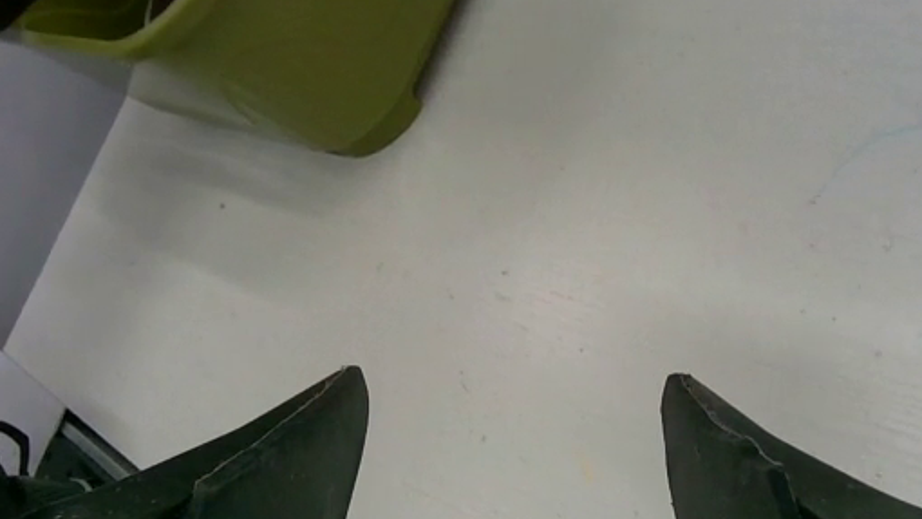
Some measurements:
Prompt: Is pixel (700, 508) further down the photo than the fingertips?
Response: Yes.

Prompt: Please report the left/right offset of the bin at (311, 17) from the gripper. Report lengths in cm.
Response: The left-right offset of the bin at (311, 17) with respect to the end effector is 12.2 cm left.

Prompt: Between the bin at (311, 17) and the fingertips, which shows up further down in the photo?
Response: The fingertips are further down in the photo.

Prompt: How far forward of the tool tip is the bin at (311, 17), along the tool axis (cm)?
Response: The approach depth from the fingertips to the bin at (311, 17) is about 28.5 cm.

